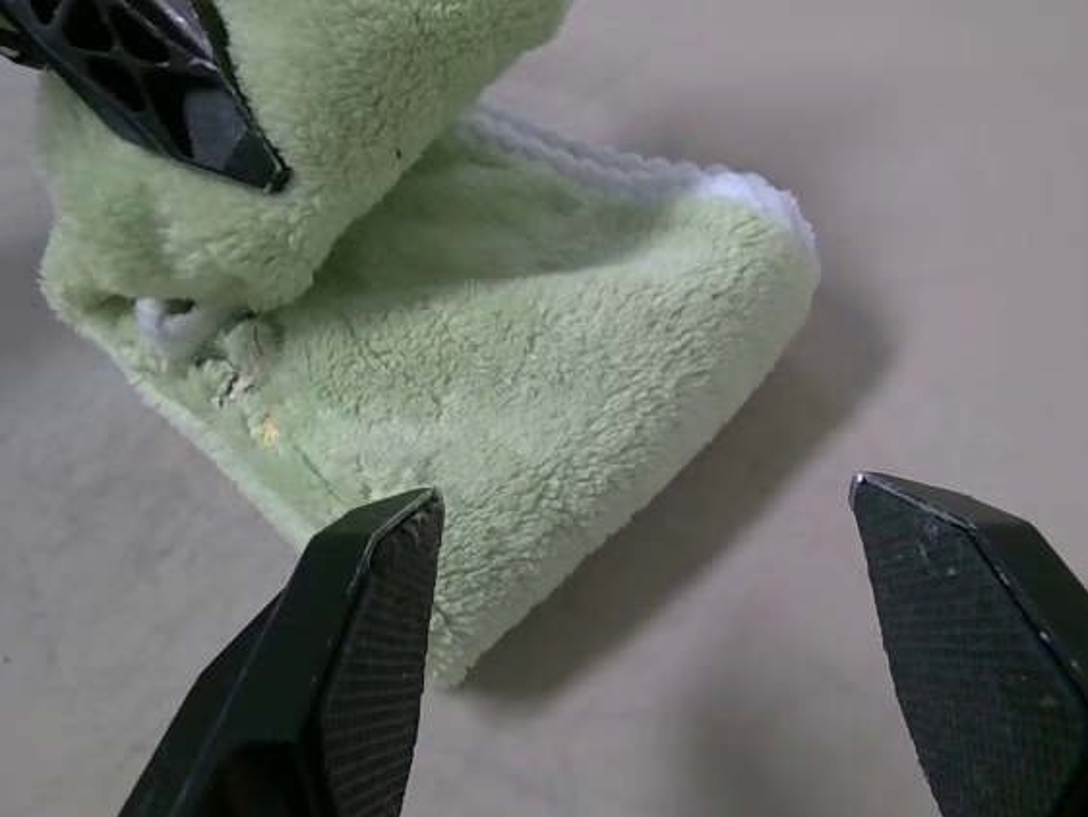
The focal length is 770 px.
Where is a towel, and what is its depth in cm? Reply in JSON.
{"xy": [550, 328], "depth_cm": 15.0}
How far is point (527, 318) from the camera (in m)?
0.152
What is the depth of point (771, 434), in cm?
15.8
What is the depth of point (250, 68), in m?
0.120
